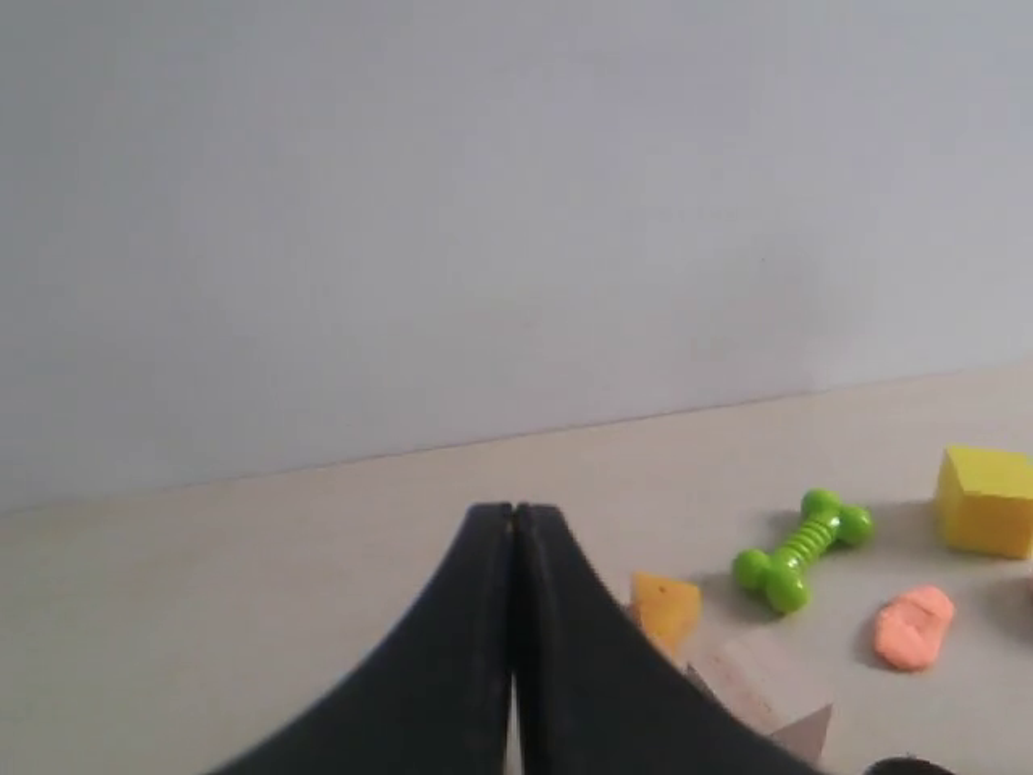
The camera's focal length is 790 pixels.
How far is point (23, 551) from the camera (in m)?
0.682
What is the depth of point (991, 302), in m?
0.845
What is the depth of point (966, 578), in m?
0.615
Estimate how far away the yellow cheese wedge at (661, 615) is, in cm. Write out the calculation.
True span: about 4.5 cm
Opposite edges: (631, 609), (696, 623)
Apparent span = sqrt((696 - 631)^2 + (623 - 609)^2) = 66 px
Depth = focal length * true span / apparent span = 790 * 4.5 / 66 = 53.9 cm
